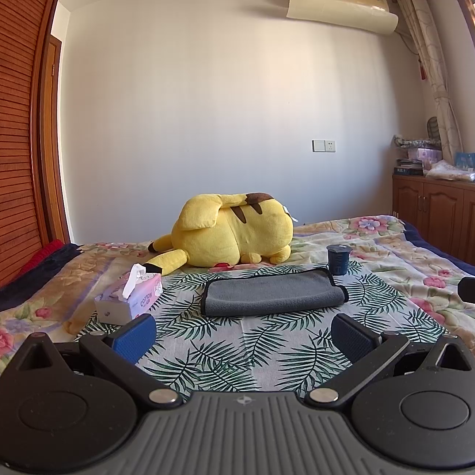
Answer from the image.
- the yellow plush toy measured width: 20.9 centimeters
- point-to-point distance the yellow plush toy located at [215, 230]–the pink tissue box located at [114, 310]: 39.8 centimeters
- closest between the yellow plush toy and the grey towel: the grey towel
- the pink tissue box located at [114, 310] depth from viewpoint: 45.9 centimeters
